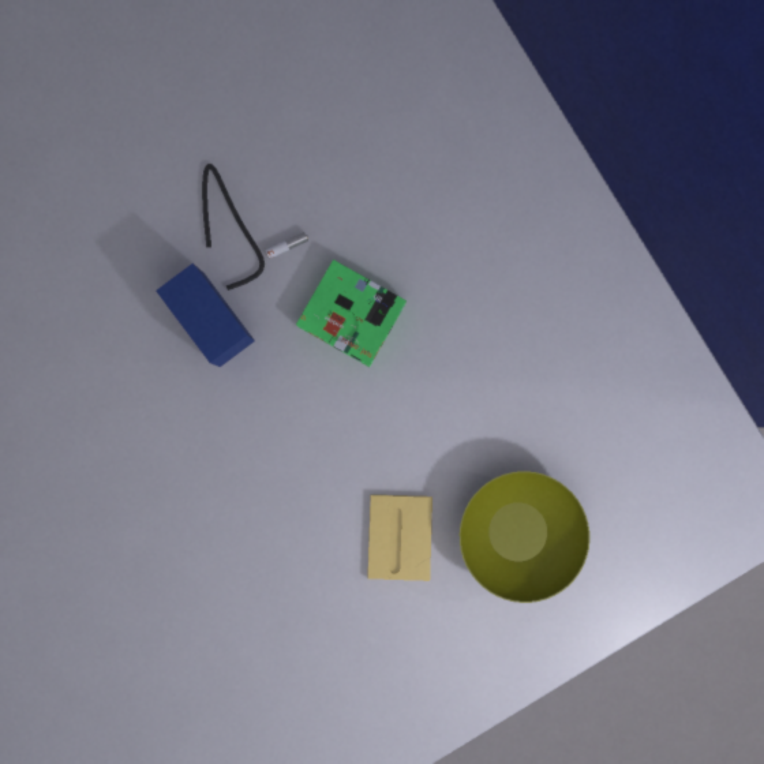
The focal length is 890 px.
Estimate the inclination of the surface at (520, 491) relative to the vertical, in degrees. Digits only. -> 48
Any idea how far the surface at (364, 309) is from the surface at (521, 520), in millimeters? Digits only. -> 263
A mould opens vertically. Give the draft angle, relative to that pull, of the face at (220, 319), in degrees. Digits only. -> 90
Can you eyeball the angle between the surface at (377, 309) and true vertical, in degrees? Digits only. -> 90
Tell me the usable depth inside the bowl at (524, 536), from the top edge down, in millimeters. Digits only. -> 41
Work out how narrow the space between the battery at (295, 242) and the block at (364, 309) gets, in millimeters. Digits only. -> 34
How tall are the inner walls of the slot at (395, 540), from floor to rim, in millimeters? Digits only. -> 5
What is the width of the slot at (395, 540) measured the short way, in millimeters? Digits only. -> 11
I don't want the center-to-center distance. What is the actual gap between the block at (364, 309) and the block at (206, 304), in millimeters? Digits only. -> 45
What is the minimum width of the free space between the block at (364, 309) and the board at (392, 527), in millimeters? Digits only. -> 128
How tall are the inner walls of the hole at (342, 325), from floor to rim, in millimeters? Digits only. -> 4
